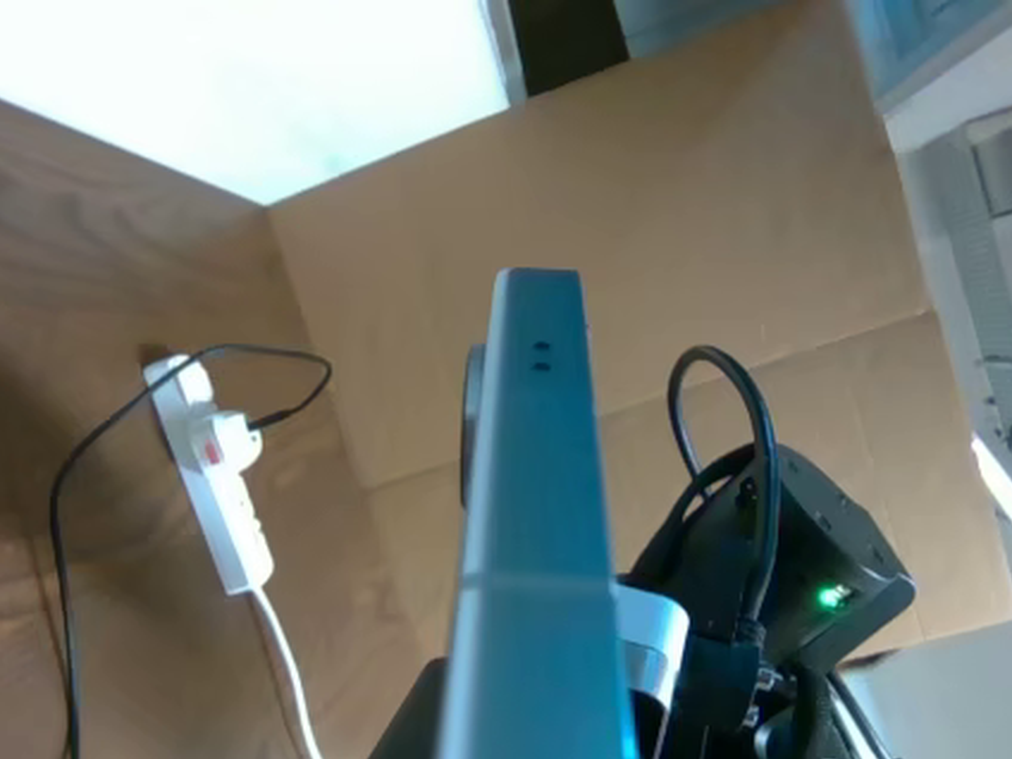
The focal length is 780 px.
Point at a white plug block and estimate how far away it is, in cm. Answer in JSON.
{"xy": [213, 442], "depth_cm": 62.3}
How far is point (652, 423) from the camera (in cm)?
101.6
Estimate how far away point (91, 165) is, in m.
0.66
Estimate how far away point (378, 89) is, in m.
0.80
